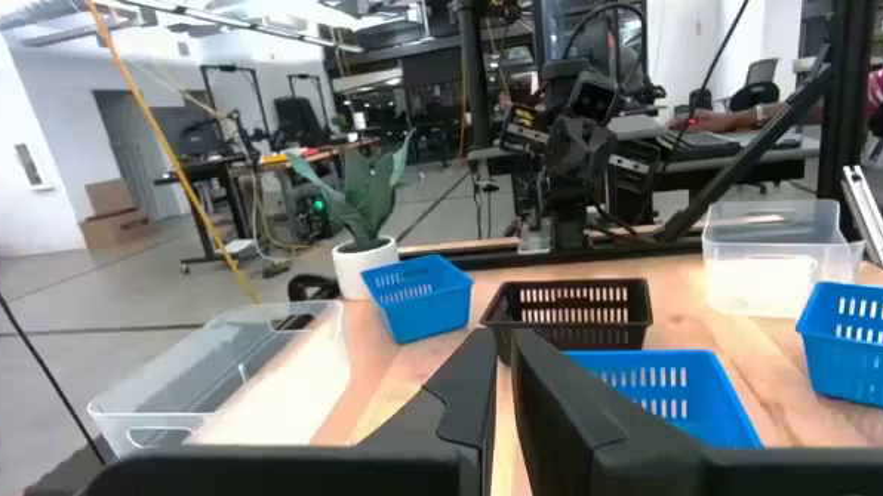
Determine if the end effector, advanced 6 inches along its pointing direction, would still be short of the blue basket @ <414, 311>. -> yes
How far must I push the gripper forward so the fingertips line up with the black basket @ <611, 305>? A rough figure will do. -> approx. 15 inches
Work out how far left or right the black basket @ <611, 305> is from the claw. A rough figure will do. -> 6 inches to the right
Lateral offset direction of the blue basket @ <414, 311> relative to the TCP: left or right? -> left
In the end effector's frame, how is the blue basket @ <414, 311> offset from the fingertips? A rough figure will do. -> 2 inches to the left, 7 inches down, 15 inches forward
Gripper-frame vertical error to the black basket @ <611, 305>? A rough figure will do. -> 6 inches down
